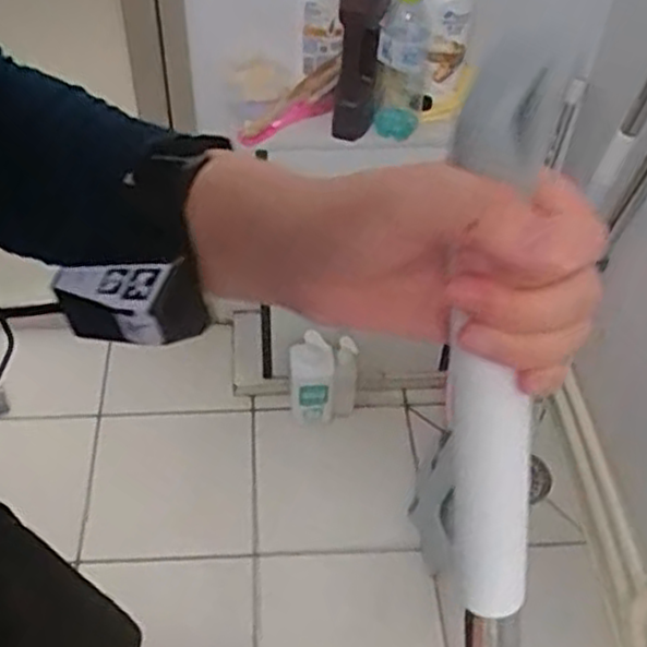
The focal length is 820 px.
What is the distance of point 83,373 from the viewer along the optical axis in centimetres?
172.7

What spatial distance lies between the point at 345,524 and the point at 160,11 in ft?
3.209

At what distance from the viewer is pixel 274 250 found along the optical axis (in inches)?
11.79

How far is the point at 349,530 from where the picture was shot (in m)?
1.554

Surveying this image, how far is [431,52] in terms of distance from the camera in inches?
50.71

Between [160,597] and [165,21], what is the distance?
41.18 inches

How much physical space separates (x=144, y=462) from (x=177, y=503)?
0.389 ft

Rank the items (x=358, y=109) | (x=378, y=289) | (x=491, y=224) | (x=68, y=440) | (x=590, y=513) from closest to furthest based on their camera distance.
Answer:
(x=491, y=224) → (x=378, y=289) → (x=358, y=109) → (x=590, y=513) → (x=68, y=440)

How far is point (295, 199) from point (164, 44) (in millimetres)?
1188

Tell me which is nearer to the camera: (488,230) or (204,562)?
(488,230)

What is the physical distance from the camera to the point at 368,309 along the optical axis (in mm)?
306

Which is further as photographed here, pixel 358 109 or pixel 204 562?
pixel 204 562

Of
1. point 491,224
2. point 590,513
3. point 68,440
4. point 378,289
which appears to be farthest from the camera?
point 68,440

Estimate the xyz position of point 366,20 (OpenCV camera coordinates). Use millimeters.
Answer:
(64, -461, 1227)

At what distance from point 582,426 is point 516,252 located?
1.297 m

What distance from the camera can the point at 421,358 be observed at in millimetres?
1633

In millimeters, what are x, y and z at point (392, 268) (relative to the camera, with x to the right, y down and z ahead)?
(23, -19, 279)

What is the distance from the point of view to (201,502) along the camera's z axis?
1.652 m

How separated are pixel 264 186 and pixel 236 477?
4.682 feet

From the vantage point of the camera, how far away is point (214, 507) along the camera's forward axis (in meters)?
1.642

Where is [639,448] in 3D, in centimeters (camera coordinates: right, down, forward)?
(52.5, 20.8, 140.6)

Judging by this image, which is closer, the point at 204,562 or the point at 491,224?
the point at 491,224

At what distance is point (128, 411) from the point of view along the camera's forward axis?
1.780 m
